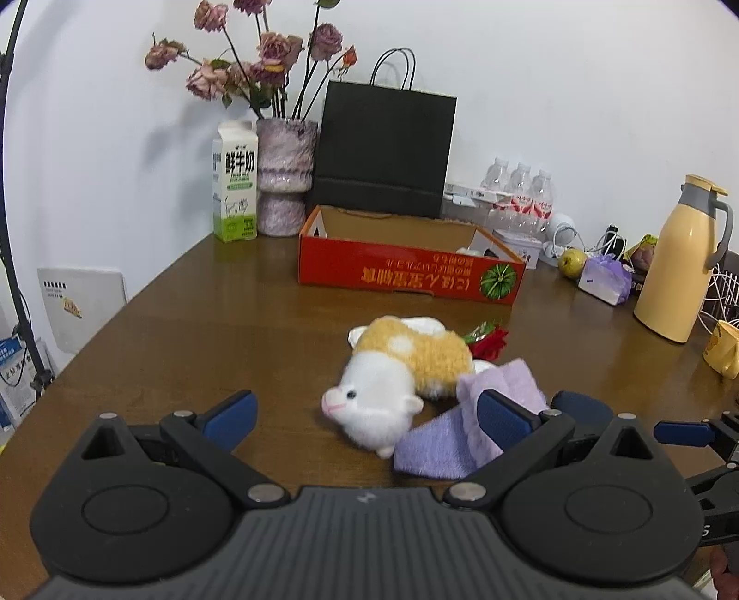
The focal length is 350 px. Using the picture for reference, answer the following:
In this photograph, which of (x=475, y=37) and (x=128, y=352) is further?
(x=475, y=37)

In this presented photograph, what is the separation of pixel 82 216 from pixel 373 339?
98.4 centimetres

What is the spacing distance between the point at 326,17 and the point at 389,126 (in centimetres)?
33.2

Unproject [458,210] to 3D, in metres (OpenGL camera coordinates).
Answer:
(0.190, 0.202, -0.677)

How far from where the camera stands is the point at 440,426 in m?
0.24

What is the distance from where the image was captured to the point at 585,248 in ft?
2.52

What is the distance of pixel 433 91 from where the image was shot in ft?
2.14

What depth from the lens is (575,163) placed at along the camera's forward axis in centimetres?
72.2

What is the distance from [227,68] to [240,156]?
201 millimetres

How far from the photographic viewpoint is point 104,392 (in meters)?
0.23

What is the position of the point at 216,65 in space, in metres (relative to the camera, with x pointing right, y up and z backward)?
(-0.256, 0.411, -0.436)

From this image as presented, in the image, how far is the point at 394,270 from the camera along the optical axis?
46.8 centimetres

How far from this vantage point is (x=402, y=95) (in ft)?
1.86

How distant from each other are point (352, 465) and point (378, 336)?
0.10m

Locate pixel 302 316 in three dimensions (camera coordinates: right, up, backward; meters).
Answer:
(-0.075, -0.011, -0.397)

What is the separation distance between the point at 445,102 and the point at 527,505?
0.68 m

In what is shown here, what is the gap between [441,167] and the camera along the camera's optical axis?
0.62m

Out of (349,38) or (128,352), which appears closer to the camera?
(128,352)

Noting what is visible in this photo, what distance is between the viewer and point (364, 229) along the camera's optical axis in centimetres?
66.7

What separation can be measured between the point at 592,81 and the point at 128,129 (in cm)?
121.1

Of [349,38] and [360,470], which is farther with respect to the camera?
[349,38]

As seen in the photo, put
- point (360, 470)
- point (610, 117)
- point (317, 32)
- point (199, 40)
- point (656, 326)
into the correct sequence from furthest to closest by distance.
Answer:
point (610, 117) > point (199, 40) > point (656, 326) > point (317, 32) > point (360, 470)

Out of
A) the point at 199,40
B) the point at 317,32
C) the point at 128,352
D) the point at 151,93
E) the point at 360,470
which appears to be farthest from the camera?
the point at 151,93
